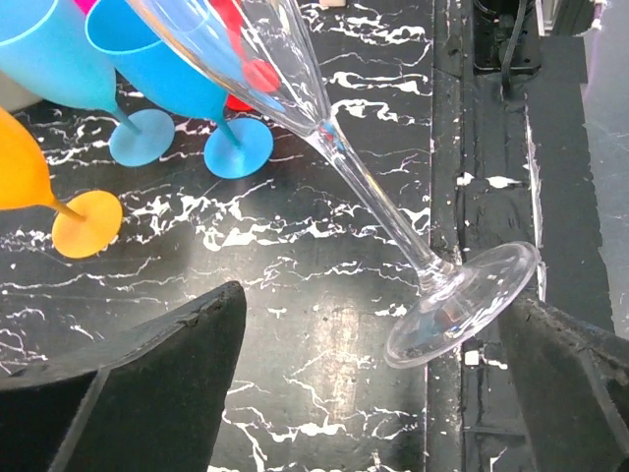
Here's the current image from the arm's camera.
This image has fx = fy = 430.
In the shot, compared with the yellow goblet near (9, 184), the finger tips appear lower.
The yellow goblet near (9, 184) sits 32.9cm from the gripper's fingertips.
